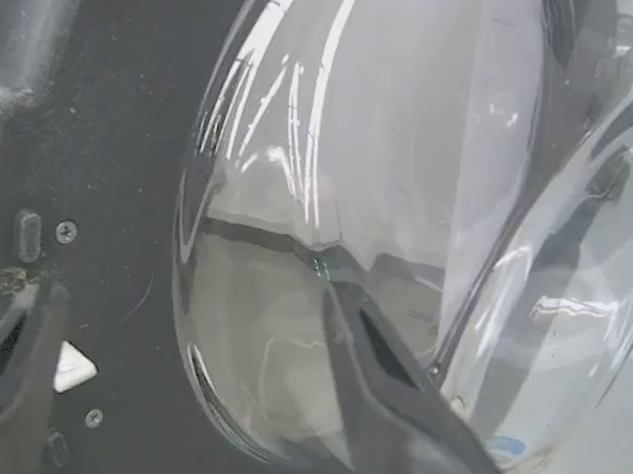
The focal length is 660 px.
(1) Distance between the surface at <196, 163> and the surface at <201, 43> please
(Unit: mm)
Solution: Around 42 millimetres.
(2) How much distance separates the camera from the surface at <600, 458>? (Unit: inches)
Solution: Around 24.8 inches.
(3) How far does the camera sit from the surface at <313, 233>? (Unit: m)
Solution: Around 0.245 metres.
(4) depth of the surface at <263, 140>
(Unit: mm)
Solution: Around 240 millimetres.
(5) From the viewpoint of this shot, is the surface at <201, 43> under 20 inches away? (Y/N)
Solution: Y.
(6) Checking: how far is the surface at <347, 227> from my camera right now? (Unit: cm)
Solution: Around 25.2 centimetres.
